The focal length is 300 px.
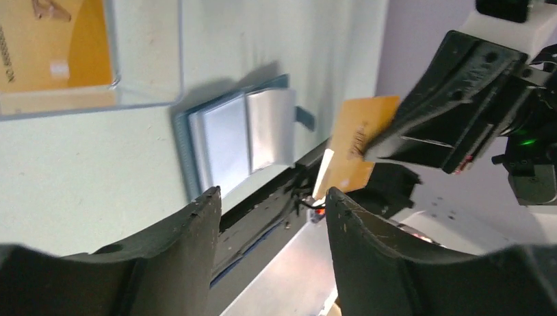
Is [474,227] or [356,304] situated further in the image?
[474,227]

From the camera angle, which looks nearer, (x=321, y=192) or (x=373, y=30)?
(x=321, y=192)

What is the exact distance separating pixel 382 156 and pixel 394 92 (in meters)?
0.555

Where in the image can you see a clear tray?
(148,53)

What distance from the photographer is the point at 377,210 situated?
0.452 m

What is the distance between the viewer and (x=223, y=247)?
0.344 meters

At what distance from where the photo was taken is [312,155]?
485 mm

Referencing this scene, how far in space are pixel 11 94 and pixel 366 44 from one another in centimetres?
55.0

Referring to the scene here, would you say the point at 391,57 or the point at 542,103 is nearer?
the point at 542,103

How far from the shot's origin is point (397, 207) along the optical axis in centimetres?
44.4

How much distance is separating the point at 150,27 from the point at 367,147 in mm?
179

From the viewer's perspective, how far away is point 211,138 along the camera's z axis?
0.262 m

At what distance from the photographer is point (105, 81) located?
179 millimetres

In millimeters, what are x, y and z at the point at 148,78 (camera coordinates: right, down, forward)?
(-95, -58, 213)

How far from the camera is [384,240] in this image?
0.267 feet

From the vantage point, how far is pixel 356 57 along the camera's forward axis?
1.769 feet

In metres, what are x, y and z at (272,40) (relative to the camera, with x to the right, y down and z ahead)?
(-0.006, -0.129, 0.322)

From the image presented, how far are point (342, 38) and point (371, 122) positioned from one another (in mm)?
303
